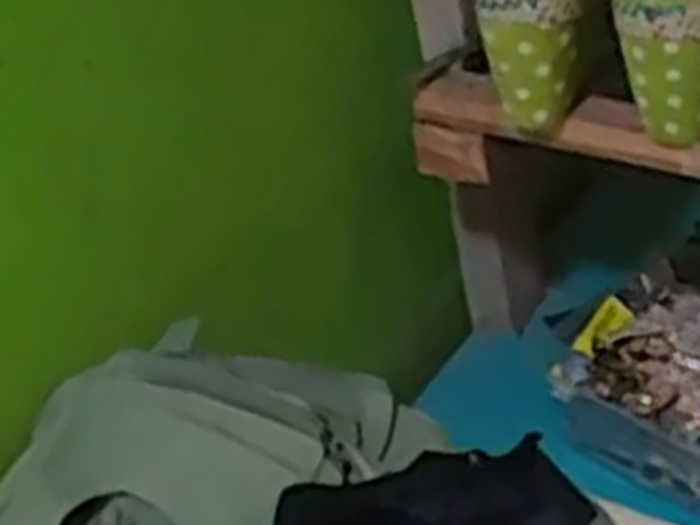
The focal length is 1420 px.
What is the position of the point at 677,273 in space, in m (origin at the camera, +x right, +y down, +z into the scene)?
(0.223, 0.008, 0.953)

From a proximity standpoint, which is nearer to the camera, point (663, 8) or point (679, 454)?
point (663, 8)

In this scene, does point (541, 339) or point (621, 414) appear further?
point (541, 339)

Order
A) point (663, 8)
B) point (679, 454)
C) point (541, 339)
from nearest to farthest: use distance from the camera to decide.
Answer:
point (663, 8) → point (679, 454) → point (541, 339)

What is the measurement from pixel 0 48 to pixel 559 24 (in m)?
0.284

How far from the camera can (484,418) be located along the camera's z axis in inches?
40.46

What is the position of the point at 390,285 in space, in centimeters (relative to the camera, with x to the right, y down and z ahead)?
(3.0, 1.6, 103.1)

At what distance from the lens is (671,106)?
0.732 m

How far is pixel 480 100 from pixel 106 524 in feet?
1.034

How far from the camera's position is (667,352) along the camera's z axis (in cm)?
87.2

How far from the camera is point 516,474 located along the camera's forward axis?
2.194 feet

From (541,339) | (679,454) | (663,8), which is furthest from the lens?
(541,339)

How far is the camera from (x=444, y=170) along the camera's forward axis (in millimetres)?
871

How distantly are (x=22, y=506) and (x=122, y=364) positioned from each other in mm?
80

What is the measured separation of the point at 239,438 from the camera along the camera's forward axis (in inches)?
27.74

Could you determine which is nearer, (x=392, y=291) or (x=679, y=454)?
(x=679, y=454)

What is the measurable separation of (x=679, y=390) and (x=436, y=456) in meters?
0.210

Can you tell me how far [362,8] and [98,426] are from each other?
33.8 cm

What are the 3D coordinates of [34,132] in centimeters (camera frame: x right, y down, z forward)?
(-15.8, -6.6, 73.7)

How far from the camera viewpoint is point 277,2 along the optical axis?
90.8cm

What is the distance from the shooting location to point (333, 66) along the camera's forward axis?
0.937 meters

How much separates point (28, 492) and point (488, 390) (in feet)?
1.357

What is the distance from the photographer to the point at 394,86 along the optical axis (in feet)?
3.099
